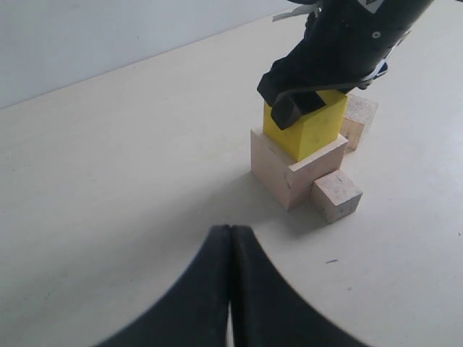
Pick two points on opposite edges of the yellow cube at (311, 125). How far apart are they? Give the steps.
Physical size ≈ 8.1 cm
Endpoints: (267, 135), (342, 119)
Size in pixels = √((342 - 267)² + (135 - 119)²) = 77 px
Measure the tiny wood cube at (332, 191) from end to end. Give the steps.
Physical size ≈ 5.5 cm
Endpoints: (321, 178), (349, 213)
Size in pixels = √((349 - 321)² + (213 - 178)²) = 45 px
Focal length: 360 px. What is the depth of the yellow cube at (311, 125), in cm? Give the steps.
Depth = focal length × physical size / size in pixels = 360 × 8.1 / 77 = 37.9 cm
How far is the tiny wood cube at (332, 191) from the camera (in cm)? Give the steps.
Depth = focal length × physical size / size in pixels = 360 × 5.5 / 45 = 44.0 cm
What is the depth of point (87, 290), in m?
0.383
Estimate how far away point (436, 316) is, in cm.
35.2
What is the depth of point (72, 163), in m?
0.502
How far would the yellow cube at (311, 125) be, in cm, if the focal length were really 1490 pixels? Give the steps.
Depth = focal length × physical size / size in pixels = 1490 × 8.1 / 77 = 156.7 cm
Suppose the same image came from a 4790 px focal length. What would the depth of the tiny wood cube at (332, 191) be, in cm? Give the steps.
Depth = focal length × physical size / size in pixels = 4790 × 5.5 / 45 = 585.4 cm
